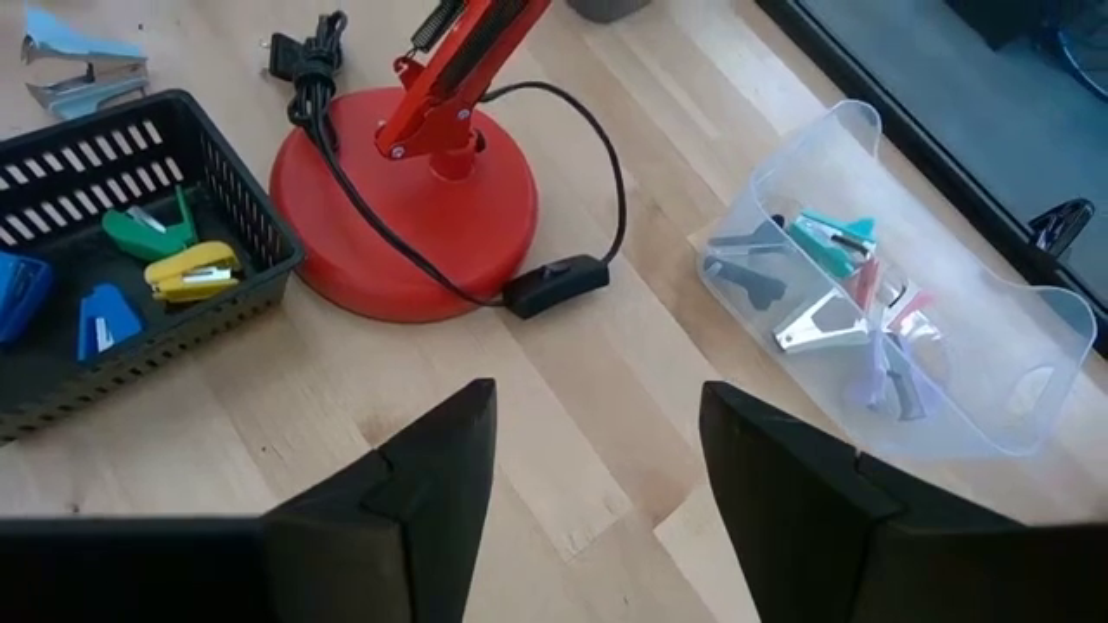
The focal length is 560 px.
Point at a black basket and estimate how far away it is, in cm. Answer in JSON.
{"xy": [109, 161], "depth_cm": 26.5}
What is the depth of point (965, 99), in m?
2.128
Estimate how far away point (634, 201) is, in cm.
38.0
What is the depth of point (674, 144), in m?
0.411
